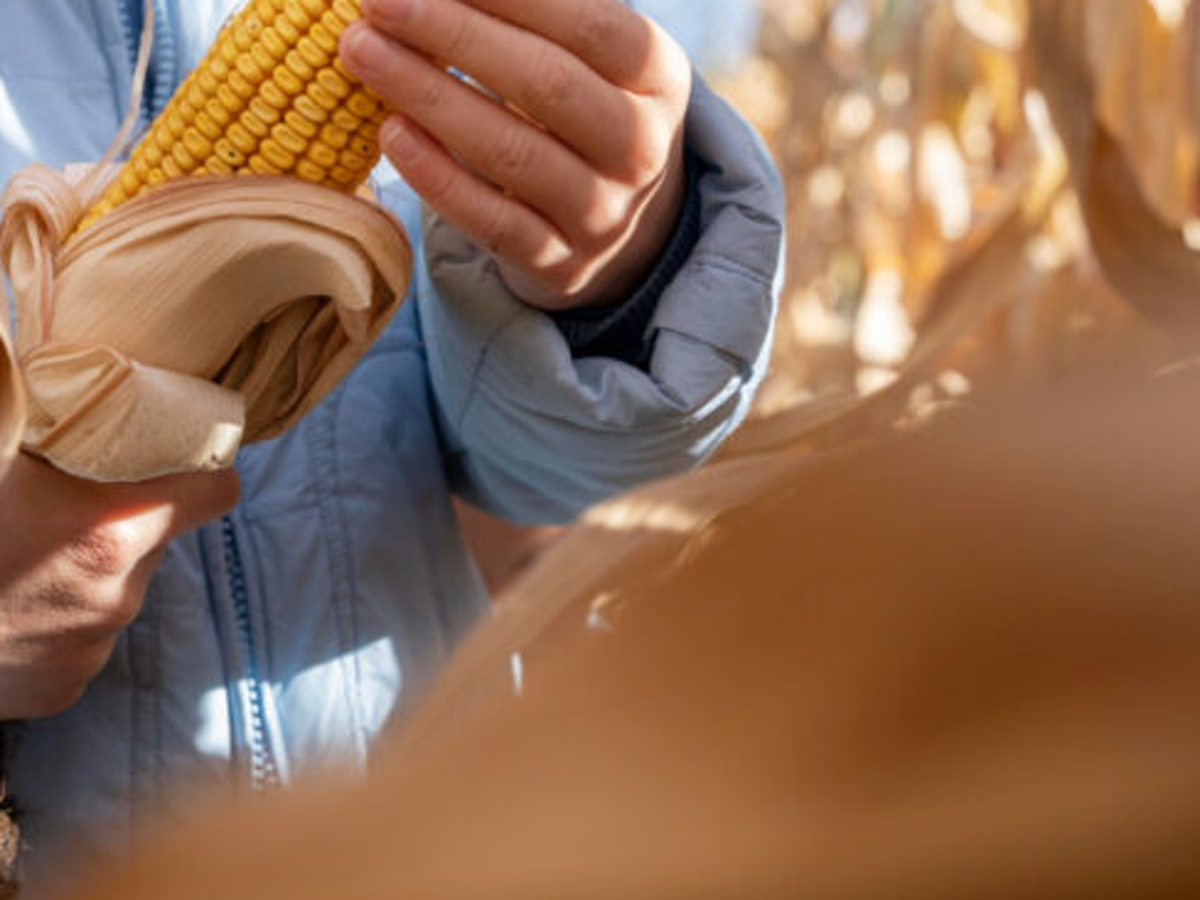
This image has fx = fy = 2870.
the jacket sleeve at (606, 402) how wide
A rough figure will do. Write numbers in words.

One hundred five millimetres.

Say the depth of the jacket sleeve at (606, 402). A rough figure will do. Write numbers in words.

Six hundred thirty-nine millimetres.

